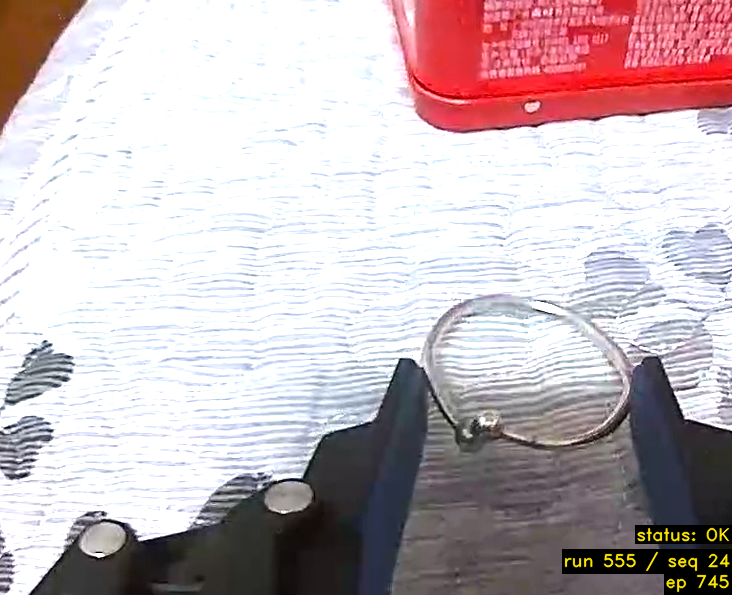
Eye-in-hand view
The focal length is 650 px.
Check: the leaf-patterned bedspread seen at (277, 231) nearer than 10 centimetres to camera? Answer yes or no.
No
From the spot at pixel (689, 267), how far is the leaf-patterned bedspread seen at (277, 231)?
11.0 centimetres
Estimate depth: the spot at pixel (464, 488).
12.9 centimetres
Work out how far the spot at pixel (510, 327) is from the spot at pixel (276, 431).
5.9 centimetres
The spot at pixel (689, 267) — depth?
15.2 centimetres
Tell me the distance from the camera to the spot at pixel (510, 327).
14.9 centimetres
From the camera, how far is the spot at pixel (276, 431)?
14.1 centimetres
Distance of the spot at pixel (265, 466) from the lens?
13.6 centimetres
